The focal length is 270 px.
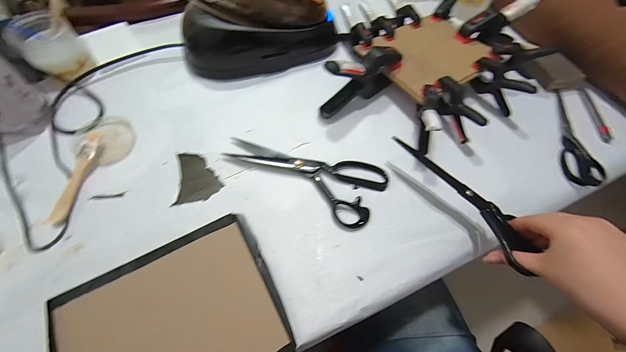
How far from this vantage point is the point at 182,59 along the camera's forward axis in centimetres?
52.9

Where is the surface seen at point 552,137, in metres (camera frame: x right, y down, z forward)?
(0.426, -0.069, 0.488)

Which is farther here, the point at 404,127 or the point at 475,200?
the point at 404,127

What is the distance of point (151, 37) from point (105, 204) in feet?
1.281

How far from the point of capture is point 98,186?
398 mm

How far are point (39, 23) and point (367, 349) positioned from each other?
788 millimetres

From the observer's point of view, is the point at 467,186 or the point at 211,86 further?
the point at 211,86

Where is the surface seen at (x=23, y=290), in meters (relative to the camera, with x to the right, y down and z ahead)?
(-0.345, 0.137, 0.327)

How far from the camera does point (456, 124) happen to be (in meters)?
0.465

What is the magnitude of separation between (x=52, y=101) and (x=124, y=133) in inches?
5.39

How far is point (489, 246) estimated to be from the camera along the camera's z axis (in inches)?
15.27

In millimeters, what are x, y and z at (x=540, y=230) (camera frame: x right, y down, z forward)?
(252, 60, 304)

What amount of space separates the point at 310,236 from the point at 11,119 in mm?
463

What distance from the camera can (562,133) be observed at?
489 mm

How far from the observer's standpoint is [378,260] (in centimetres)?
36.8

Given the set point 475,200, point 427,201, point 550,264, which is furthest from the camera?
point 427,201

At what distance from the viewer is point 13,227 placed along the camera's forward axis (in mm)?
360

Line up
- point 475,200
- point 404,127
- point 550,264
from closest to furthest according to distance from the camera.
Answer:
point 550,264
point 475,200
point 404,127

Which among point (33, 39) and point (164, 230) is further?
point (33, 39)

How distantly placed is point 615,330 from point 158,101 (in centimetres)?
64.8

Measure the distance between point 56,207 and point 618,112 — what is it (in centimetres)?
93.2

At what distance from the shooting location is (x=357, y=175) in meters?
0.423

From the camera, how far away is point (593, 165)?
45.3 centimetres
